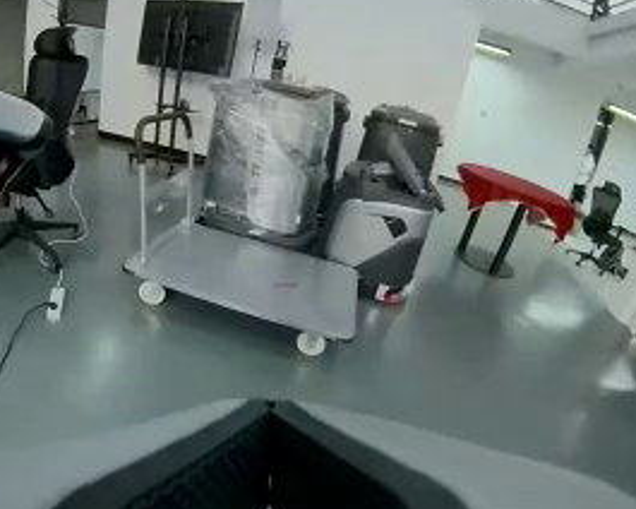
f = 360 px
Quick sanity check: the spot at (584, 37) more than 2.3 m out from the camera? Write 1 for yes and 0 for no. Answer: 1
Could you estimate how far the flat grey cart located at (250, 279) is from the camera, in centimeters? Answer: 169.3
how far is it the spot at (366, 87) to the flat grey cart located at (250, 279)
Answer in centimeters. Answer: 228.5
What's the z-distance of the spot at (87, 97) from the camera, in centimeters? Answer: 401.1
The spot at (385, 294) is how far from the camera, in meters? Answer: 2.098
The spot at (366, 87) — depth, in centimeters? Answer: 310.3
